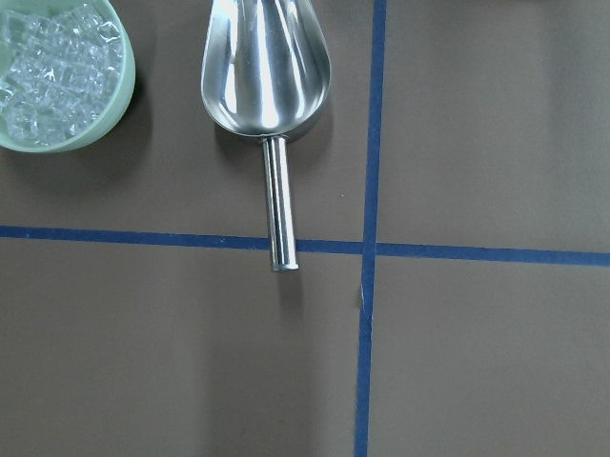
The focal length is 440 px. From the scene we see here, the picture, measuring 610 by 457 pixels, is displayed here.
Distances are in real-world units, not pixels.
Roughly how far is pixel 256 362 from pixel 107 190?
0.189 metres

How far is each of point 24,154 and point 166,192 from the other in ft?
0.435

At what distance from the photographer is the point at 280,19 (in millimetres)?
342

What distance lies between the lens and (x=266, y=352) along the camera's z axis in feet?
1.149

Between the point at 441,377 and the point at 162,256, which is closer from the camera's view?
the point at 441,377

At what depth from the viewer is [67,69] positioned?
1.120 feet

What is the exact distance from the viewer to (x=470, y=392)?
334 millimetres

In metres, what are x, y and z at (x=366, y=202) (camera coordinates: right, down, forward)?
(0.048, -0.020, 0.350)

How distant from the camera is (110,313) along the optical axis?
1.195 feet

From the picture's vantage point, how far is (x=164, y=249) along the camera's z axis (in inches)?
14.29

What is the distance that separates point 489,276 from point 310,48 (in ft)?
0.728

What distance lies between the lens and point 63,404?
36.3 cm

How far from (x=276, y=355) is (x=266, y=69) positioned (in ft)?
0.735

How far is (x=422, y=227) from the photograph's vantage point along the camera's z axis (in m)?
0.345

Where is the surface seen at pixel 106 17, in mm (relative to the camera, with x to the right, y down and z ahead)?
(-152, -159, 334)

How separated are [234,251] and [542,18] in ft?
1.005

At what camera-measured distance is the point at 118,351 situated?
1.186 feet

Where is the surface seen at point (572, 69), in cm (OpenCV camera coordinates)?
(20.7, -12.2, 34.1)

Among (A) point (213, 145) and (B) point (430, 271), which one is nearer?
(B) point (430, 271)

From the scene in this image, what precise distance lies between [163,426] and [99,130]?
0.778 feet
